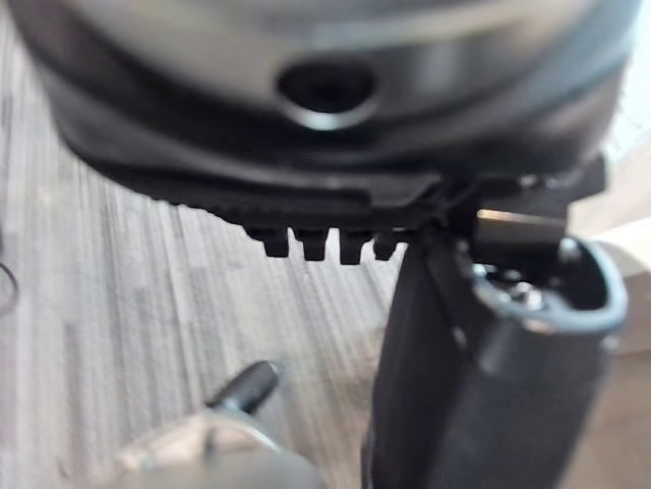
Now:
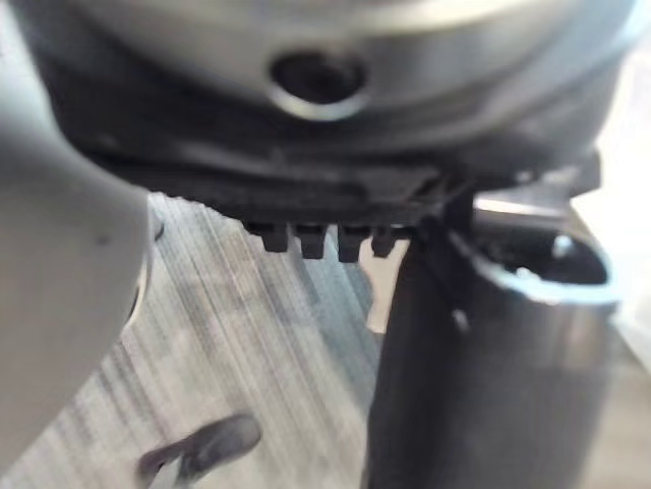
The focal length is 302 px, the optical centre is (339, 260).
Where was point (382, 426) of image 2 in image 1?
on the gripper
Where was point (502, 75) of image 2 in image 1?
moved
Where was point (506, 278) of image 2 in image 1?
moved
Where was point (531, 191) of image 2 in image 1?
moved
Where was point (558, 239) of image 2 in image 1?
moved
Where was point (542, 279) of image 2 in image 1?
moved
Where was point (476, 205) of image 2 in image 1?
moved
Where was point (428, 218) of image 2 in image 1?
on the gripper
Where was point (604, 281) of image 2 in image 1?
on the gripper
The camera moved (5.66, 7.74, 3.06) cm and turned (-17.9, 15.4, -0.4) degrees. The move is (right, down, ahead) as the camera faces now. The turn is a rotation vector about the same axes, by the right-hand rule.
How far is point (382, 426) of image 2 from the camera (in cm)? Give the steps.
Match in image 1: it moves with the camera, so can't triangulate
Estimated depth: about 6.2 cm
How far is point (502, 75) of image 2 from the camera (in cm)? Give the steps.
Match in image 1: it moved, so can't triangulate
Estimated depth: about 3.9 cm
